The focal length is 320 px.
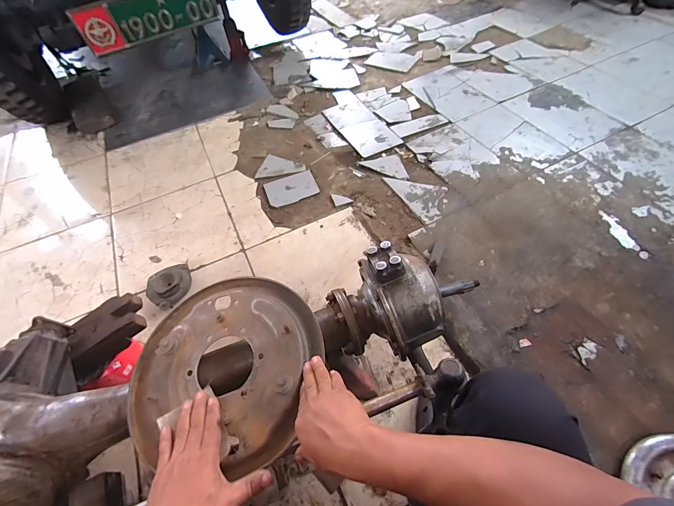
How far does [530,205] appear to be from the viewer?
3.466 ft

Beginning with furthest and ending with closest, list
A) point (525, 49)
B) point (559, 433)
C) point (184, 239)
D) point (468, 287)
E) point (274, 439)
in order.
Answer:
point (525, 49)
point (184, 239)
point (468, 287)
point (274, 439)
point (559, 433)

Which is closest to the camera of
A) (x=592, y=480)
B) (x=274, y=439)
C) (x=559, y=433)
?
(x=592, y=480)

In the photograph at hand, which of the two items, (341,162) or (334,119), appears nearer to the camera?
(341,162)

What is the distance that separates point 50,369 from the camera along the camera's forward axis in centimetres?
58.9

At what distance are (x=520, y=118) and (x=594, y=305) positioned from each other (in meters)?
0.835

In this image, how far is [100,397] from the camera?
1.626ft

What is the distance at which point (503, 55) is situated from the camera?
5.106 ft

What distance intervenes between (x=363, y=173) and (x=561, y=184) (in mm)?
683

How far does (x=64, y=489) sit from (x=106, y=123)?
1400mm

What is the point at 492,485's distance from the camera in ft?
0.911

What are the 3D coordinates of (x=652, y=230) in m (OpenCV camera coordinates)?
(0.898, -0.065, 0.912)

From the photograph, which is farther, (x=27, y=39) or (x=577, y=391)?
(x=27, y=39)

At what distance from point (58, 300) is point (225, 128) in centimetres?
87.7

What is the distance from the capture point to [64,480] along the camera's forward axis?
1.640 feet

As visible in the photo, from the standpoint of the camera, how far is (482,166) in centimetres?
117.1

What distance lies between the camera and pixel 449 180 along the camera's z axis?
1.159 m

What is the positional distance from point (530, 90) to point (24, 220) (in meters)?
2.078

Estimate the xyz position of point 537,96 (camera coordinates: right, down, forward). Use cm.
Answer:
(85.4, -66.5, 136.3)

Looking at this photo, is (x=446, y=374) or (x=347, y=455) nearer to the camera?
(x=347, y=455)

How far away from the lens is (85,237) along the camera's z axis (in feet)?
3.630

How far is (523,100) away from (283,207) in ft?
3.685

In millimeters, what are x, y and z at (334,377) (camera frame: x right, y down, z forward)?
(-4, 174, 449)
